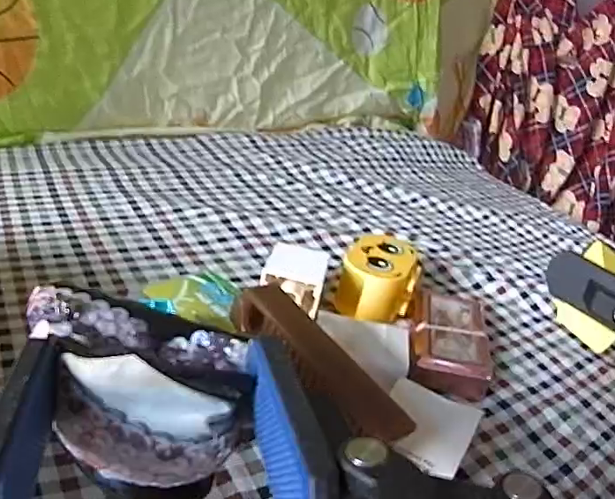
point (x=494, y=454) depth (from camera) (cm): 22.6
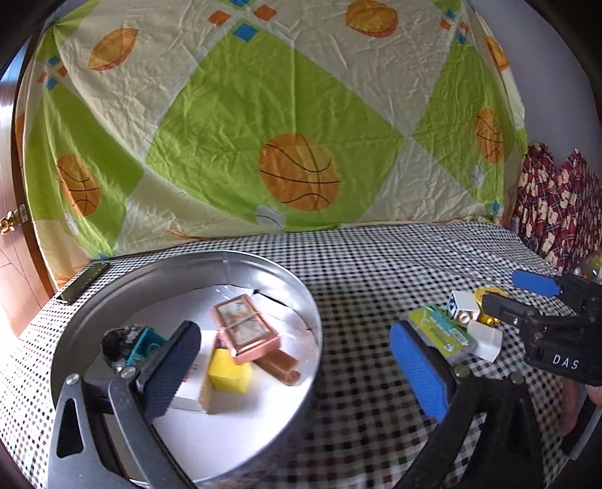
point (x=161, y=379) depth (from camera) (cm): 6.7
